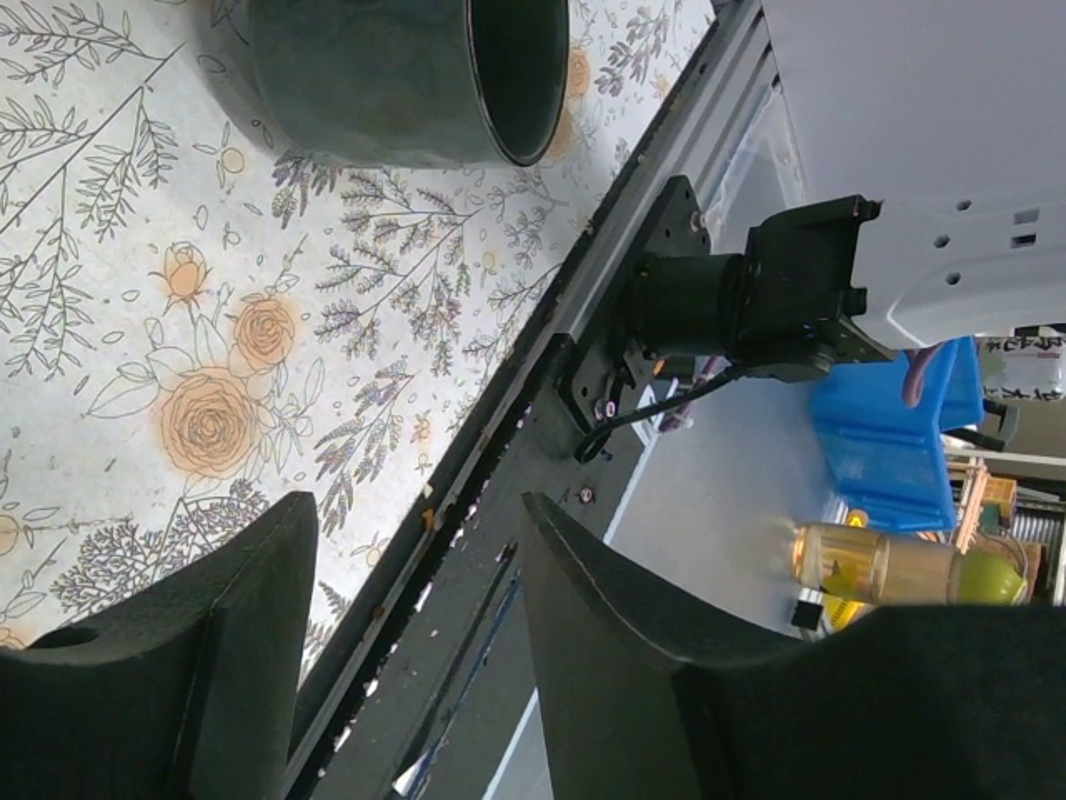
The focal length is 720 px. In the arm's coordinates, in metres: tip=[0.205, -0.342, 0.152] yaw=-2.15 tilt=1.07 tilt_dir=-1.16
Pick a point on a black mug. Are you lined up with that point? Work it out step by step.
Black mug: at (405, 82)
Spot straight below the gripper: (136, 446)
Offset right in the image ~ 0.048 m
Offset up in the image ~ 0.115 m
Image right, in the arm's axes = (cos(yaw), sin(yaw)) = (cos(-2.15), sin(-2.15)) = (-0.547, -0.837)
Image up, in the arm's axes = (-sin(yaw), cos(yaw)) = (0.837, -0.547)
Move = offset right * image right + offset up * image up = 0.048 * (-0.547, -0.837) + 0.115 * (0.837, -0.547) = (0.070, -0.103) m
New position = tip + move = (0.205, -0.342) + (0.070, -0.103) = (0.275, -0.445) m
Length of the move = sqrt(0.070**2 + (-0.103)**2) = 0.125 m
Lined up (within 0.02 m)? 0.125 >= 0.02, so no
